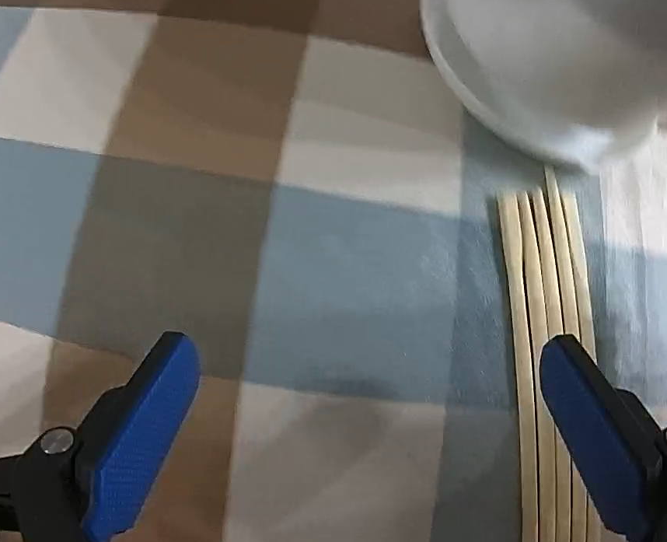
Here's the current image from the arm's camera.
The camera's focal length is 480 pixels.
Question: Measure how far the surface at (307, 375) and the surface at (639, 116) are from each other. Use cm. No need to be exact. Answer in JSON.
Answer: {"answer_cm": 13}

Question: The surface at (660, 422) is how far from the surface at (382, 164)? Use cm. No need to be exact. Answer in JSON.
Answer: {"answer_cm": 15}

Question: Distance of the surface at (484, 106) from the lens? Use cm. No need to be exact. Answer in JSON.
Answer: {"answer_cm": 15}

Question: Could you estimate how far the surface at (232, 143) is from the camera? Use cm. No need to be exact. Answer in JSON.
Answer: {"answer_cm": 15}

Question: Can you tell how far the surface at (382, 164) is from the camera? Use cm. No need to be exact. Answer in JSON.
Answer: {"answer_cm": 16}

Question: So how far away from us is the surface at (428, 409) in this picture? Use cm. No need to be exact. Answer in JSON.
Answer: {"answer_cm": 14}

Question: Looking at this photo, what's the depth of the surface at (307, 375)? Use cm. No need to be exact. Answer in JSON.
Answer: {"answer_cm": 14}

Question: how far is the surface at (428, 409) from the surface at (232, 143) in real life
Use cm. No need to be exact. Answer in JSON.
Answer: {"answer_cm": 10}

